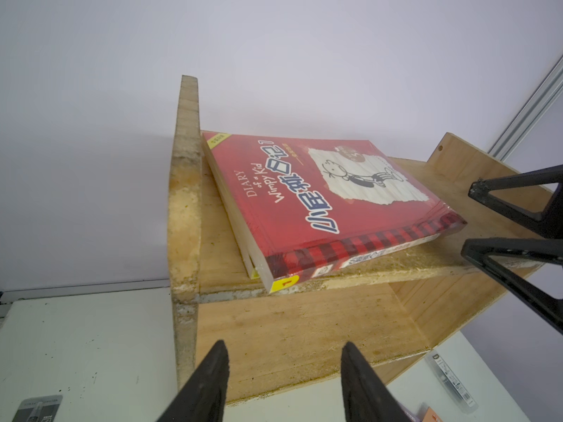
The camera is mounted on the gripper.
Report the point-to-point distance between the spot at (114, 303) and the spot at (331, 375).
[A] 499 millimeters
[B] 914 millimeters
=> A
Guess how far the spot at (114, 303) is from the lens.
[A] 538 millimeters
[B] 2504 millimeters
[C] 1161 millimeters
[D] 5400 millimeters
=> A
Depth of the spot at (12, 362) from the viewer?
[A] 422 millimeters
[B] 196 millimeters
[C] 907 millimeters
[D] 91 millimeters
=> A
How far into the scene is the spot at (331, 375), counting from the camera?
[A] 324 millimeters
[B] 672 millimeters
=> A
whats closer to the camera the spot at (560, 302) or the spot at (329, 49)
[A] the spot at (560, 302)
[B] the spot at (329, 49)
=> A
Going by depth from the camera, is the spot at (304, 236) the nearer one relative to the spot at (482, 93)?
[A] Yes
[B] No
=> A
